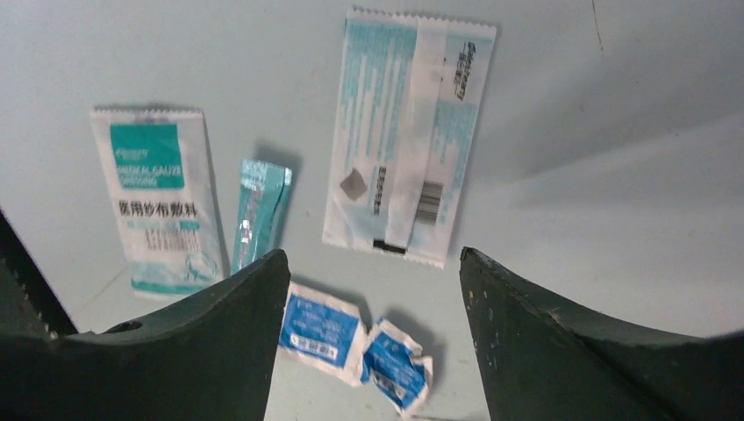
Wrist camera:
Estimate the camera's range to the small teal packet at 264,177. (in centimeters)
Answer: The small teal packet at 264,177 sits 17.7cm from the camera.
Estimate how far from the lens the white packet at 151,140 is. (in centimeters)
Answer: The white packet at 151,140 appears at a camera distance of 18.1cm.
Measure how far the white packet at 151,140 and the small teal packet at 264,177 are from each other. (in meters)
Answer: The distance from the white packet at 151,140 to the small teal packet at 264,177 is 0.060m.
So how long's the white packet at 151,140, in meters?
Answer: Taking its longest dimension, the white packet at 151,140 measures about 0.099m.
